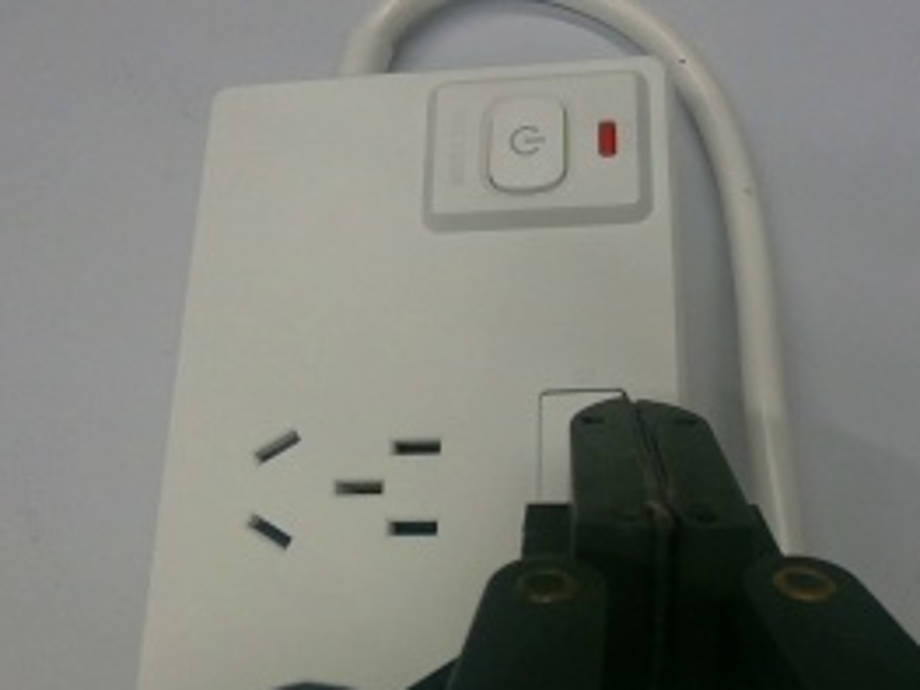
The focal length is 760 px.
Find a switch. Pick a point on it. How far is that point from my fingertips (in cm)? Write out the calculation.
Where the fingertips would meet: at (625, 463), depth ≈ 11.2 cm
Switch: at (526, 148), depth ≈ 12.7 cm
Ahead = object depth - fingertip depth = 12.7 - 11.2 = 1.5 cm
Right of the fingertips ≈ -1.5 cm
Down from the fingertips ≈ -5.2 cm
Straight-line distance = √(ahead² + right² + down²) = √(1.5² + (-1.5)² + (-5.2)²) = 5.6 cm
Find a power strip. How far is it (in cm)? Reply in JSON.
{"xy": [404, 352], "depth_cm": 12.4}
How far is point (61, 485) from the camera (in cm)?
15.2
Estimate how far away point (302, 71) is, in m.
0.170
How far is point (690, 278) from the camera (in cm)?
14.7
